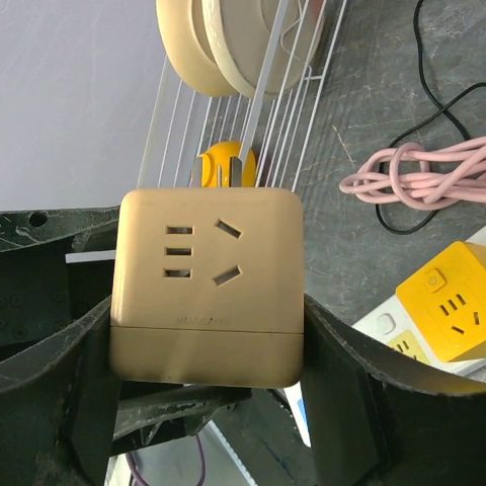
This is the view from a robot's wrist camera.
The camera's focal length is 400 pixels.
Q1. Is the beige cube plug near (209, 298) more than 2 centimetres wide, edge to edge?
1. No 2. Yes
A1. 2

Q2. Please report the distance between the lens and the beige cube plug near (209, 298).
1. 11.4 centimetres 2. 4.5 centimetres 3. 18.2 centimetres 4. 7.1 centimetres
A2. 1

